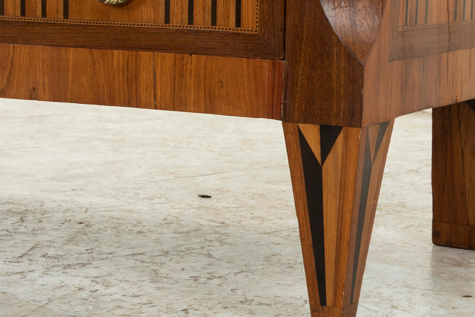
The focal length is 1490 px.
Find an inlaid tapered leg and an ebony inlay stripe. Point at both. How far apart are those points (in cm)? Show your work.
Inlaid tapered leg: at (336, 212), depth ≈ 105.8 cm
Ebony inlay stripe: at (365, 196), depth ≈ 107.1 cm
Gap in the image plane ≈ 2.4 cm
Depth gap = 107.1 − 105.8 = 1.3 cm
Total distance = √(gap in the image plane² + depth gap²) = √(2.4² + 1.3²) = 2.7 cm
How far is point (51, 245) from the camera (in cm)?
132.5
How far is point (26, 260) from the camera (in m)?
1.272
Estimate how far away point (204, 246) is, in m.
1.329
